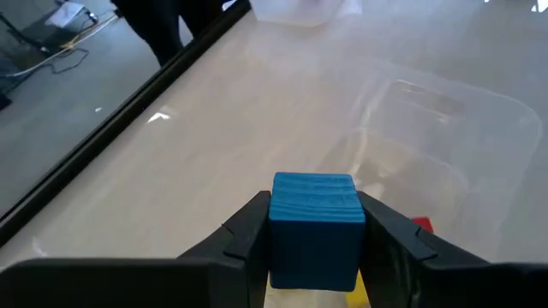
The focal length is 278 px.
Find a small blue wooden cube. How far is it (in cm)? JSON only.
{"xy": [314, 224], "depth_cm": 8.1}
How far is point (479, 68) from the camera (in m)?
0.303
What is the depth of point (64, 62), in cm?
214.6
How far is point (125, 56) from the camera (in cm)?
202.8
